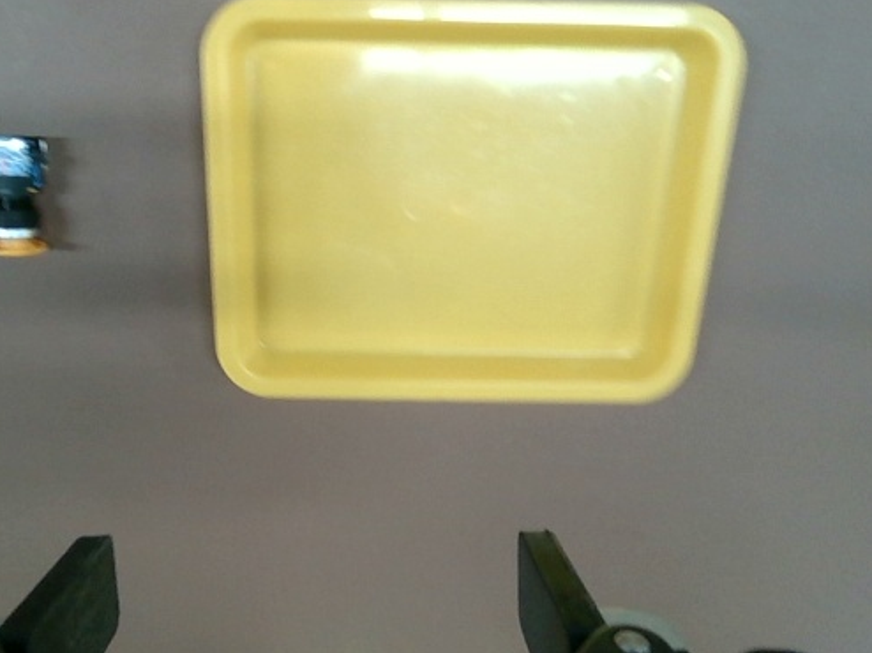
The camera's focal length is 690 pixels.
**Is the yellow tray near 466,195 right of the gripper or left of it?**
right

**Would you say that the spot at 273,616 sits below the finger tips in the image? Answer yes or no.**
yes

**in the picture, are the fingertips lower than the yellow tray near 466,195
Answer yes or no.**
yes

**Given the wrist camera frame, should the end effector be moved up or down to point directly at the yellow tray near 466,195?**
up

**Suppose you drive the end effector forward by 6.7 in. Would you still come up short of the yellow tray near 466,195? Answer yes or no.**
yes

